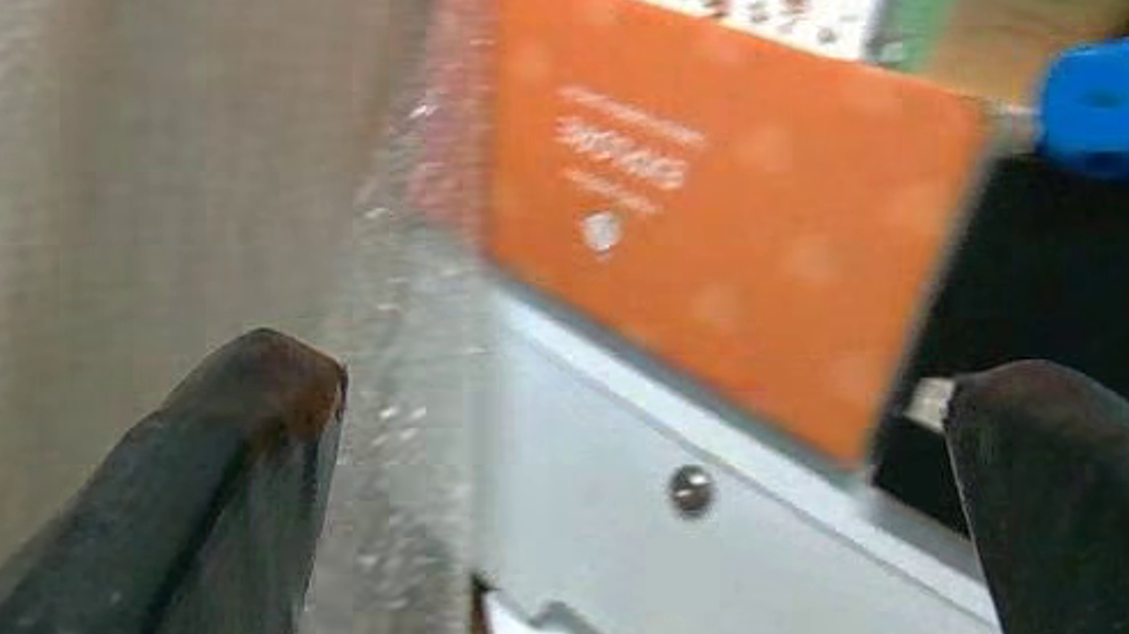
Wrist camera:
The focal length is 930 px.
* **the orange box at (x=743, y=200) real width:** 13.1 cm
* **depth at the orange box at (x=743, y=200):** 35.4 cm
